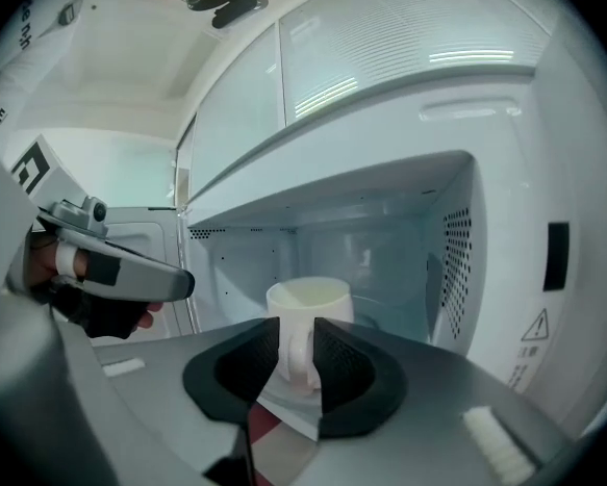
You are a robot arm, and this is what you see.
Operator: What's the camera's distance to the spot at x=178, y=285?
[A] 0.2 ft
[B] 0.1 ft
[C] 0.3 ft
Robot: [C]
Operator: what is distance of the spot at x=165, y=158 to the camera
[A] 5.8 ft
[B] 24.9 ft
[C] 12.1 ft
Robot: [A]
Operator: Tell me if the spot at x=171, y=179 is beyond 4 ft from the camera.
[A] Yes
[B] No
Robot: [A]
